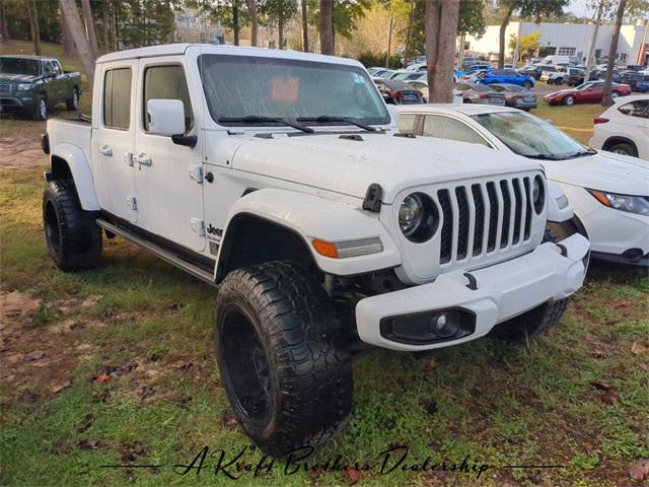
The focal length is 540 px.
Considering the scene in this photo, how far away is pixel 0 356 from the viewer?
12.0ft

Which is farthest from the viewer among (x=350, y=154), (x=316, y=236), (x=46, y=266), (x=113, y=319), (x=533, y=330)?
(x=46, y=266)

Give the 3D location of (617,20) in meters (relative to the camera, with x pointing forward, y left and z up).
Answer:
(23.84, -13.04, 9.92)

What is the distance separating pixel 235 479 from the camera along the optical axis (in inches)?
99.6

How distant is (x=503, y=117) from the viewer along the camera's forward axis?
234 inches

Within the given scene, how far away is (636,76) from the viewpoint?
39.2 m

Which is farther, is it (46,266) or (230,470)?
(46,266)

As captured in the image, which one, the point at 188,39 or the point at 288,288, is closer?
the point at 288,288

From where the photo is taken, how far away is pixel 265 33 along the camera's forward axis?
6131 centimetres

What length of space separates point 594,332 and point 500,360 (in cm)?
104

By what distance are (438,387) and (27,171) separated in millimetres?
8915

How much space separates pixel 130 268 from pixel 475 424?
3650mm

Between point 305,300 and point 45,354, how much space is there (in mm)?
2259

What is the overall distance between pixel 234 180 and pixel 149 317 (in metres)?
1.67

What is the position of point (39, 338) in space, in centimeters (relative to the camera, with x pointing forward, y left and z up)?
(389, 207, -69)

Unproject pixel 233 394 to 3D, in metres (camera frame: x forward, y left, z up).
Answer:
(2.84, 0.48, -0.80)

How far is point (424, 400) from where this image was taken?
3129mm

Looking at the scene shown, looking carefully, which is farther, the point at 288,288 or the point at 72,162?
the point at 72,162

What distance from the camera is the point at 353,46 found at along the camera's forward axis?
5009 cm

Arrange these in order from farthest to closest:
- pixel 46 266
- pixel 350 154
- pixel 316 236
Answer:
pixel 46 266
pixel 350 154
pixel 316 236

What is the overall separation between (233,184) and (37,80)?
1400 cm

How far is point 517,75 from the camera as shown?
3906 cm

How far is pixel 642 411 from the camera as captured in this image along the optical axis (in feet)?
10.1
